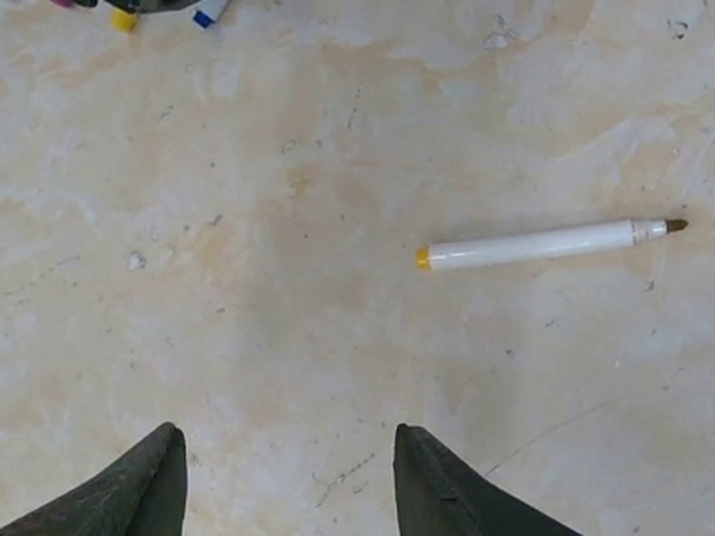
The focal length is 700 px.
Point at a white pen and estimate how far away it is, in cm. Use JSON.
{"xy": [622, 233], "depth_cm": 22.6}
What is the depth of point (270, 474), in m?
0.286
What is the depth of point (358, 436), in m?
0.271
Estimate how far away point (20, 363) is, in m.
0.336
